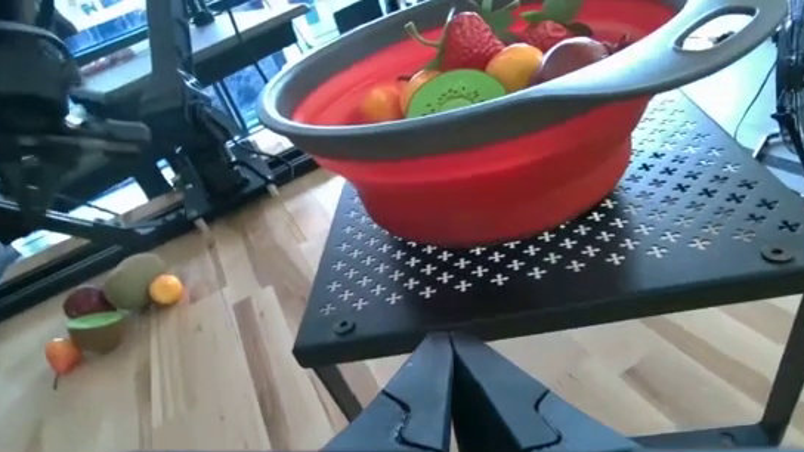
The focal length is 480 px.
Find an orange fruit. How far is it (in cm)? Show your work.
Pixel: (513, 65)
Endpoints: (501, 83), (533, 46)
Size in pixels = sqrt((533 - 501)^2 + (83 - 46)^2) = 49 px
True size ≈ 2.3 cm
Depth = focal length * true size / size in pixels = 480 * 2.3 / 49 = 22.5 cm
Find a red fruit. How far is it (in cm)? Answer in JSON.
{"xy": [546, 31], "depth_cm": 24.6}
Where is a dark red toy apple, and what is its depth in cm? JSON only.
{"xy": [86, 302], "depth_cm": 50.7}
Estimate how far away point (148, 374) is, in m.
0.44
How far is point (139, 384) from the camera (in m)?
0.43
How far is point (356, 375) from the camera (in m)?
0.37
